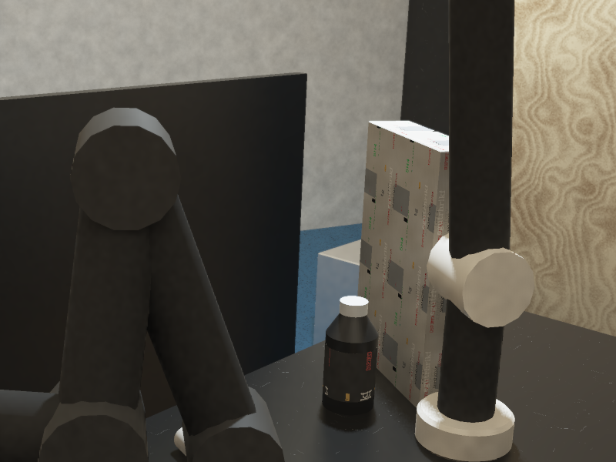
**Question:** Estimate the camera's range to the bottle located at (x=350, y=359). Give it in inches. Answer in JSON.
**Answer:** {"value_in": 38.6}

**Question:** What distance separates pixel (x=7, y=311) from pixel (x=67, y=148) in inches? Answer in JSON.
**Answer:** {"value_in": 8.5}

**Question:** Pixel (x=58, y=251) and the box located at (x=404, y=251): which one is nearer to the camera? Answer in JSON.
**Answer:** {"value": "box located at (x=404, y=251)"}

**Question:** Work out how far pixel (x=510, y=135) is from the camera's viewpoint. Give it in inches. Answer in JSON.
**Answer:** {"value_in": 33.6}

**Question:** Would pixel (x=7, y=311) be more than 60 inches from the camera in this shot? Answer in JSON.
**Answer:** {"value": false}

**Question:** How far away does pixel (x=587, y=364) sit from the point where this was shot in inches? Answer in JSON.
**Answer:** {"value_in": 45.6}

